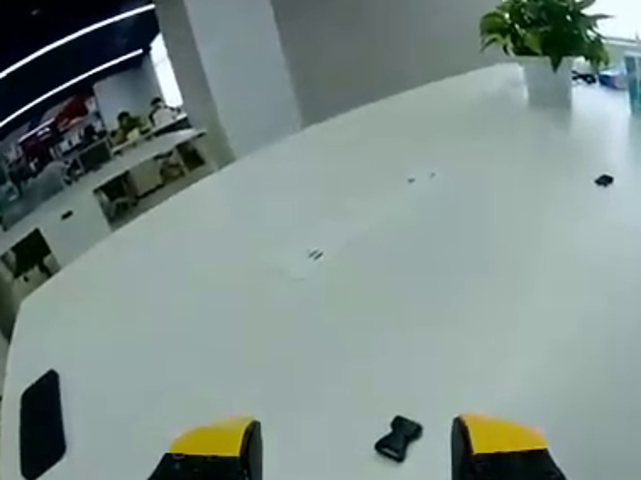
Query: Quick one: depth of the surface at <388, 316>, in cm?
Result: 29.5 centimetres.
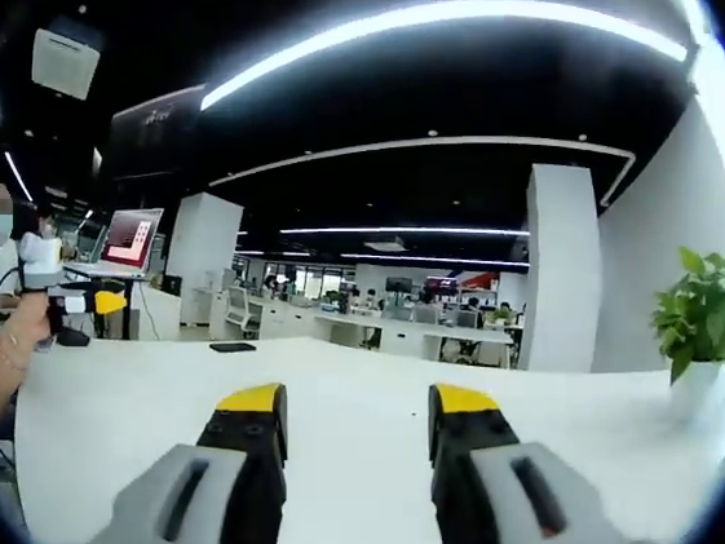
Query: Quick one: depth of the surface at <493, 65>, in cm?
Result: 130.9 centimetres.
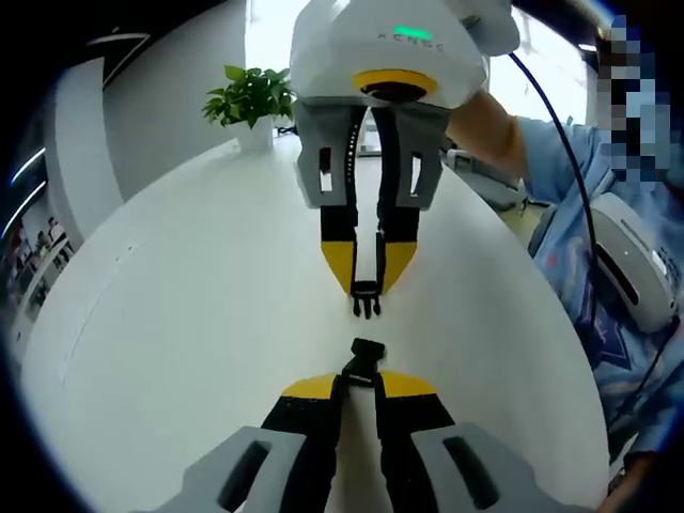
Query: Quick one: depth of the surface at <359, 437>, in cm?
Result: 9.1 centimetres.
